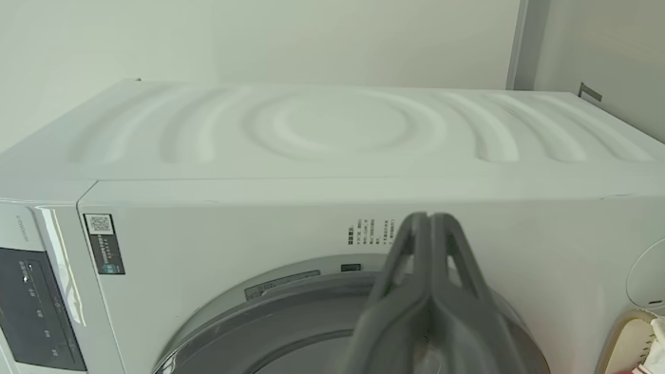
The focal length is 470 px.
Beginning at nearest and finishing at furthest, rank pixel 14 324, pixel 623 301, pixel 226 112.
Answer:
pixel 623 301 < pixel 14 324 < pixel 226 112

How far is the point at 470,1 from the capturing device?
0.911m

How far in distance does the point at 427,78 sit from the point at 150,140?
1.911 feet

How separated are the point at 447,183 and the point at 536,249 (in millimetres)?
112

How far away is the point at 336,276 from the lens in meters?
0.455

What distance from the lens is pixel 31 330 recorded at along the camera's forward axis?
22.35 inches

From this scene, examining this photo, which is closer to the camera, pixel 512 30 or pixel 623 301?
pixel 623 301

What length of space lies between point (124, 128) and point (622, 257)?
61.9 cm

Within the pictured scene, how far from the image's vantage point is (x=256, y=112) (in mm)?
687

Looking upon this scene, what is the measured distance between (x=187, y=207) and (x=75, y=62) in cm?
69.9

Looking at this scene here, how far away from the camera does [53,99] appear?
3.358 feet

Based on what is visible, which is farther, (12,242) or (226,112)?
(226,112)

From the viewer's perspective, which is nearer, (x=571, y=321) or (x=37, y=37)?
(x=571, y=321)

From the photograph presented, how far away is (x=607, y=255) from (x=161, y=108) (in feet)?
2.015

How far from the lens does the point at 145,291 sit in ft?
1.633

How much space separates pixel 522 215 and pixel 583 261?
0.090 metres

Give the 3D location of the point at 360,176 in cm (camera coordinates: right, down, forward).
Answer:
(3.0, -1.2, 49.4)

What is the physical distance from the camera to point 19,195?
50.2 centimetres

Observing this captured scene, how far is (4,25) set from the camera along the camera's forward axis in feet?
3.195

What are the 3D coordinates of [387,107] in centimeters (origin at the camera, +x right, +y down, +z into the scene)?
(8.1, -11.8, 69.4)

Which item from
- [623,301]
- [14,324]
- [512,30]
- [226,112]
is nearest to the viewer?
[623,301]

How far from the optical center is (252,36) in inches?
37.86

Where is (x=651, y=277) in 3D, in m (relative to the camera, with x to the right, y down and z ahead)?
(0.341, 0.096, 0.443)
